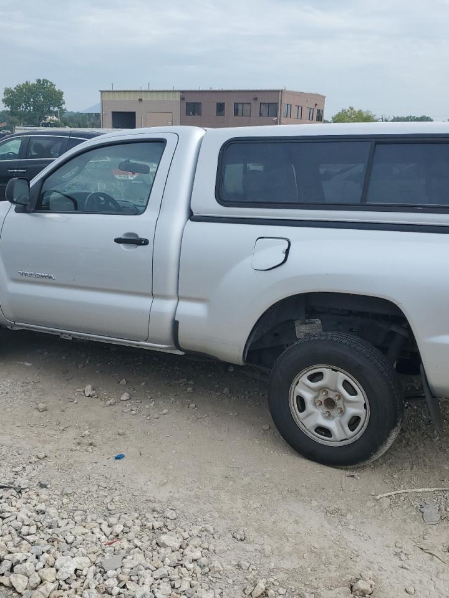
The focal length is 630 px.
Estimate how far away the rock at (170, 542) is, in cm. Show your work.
Endpoints: (157, 541), (181, 541)
Physical span: about 11.6 cm
Apparent span = 181 - 157 = 24 px
Distance from the camera = focal length * physical span / apparent span = 630 * 11.6 / 24 = 304.5 cm
